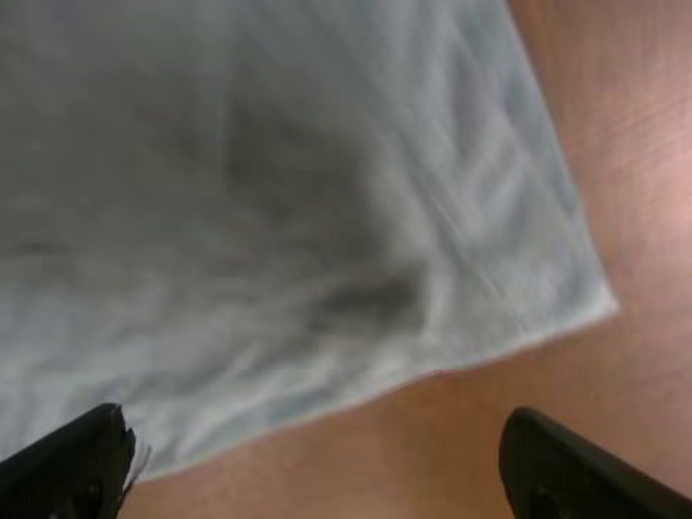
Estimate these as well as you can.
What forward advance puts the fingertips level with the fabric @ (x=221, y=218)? 32 mm
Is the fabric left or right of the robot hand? left
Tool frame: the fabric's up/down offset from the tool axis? 34 mm up
